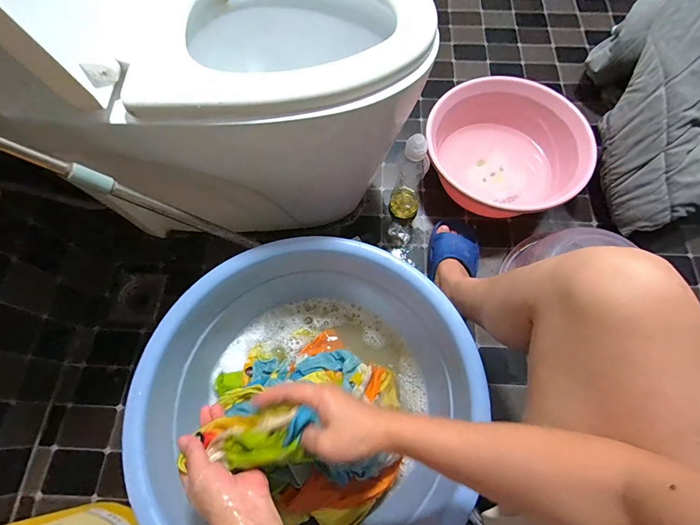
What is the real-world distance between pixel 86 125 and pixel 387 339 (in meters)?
0.570

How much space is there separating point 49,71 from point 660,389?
0.657m

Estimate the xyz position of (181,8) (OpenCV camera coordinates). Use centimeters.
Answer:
(-25.0, -37.7, 54.7)

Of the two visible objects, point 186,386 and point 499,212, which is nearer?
point 186,386

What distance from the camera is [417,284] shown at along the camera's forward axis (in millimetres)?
579

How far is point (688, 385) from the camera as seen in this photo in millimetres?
288

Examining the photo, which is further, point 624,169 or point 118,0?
point 624,169

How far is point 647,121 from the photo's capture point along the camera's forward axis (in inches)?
29.15

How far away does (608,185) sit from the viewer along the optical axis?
799mm

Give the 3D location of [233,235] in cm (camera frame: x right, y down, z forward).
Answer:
(-19.4, -4.5, 61.2)

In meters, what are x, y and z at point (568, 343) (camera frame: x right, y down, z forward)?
(0.208, 0.077, 0.339)

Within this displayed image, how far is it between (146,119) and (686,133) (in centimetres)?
99.1

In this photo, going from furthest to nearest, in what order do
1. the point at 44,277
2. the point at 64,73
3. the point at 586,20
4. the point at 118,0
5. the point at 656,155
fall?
the point at 586,20 → the point at 656,155 → the point at 44,277 → the point at 118,0 → the point at 64,73

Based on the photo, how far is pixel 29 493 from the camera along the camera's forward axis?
24.47 inches

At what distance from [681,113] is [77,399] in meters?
1.323

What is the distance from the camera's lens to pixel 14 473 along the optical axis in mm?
623

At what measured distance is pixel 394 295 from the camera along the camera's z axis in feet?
2.083

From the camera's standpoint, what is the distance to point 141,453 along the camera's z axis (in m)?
0.483

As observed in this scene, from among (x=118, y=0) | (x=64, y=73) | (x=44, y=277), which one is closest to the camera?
(x=64, y=73)

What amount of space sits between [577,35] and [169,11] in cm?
116.5

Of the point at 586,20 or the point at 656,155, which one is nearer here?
the point at 656,155

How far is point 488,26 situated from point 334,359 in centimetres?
115.9

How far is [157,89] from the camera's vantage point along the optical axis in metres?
0.466
